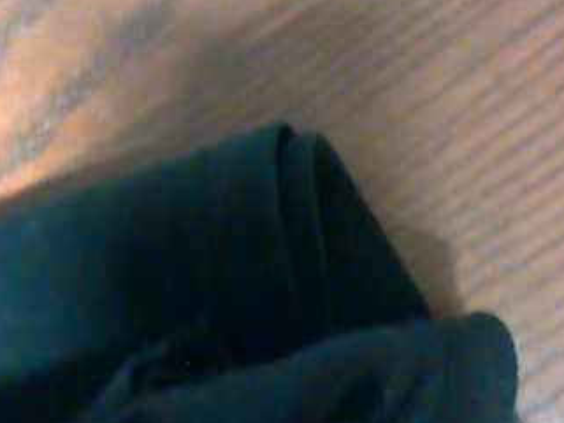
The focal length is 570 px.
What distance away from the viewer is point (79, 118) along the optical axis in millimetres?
132

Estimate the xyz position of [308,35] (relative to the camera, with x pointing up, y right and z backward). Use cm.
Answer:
(3.9, 0.5, -13.0)

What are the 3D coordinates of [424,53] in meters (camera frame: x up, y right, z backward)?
(0.034, 0.030, -0.128)

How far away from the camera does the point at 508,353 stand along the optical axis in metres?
0.121

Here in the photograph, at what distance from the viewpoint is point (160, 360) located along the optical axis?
12.0cm

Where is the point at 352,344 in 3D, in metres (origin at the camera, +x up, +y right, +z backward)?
(-0.027, 0.014, -0.115)

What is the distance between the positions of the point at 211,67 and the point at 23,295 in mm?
67

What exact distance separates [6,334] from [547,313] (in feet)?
0.383

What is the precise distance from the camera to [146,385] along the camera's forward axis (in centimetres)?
11.9

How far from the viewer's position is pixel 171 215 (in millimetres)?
122

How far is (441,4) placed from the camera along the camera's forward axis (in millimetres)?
128

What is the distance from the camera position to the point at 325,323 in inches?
4.71

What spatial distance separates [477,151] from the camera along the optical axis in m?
0.126

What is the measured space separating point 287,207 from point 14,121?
7.0 cm

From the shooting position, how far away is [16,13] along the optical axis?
0.135 m

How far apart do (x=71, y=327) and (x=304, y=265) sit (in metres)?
0.054

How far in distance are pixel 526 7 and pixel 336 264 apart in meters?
0.067

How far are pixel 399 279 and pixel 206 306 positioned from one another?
4.1 cm
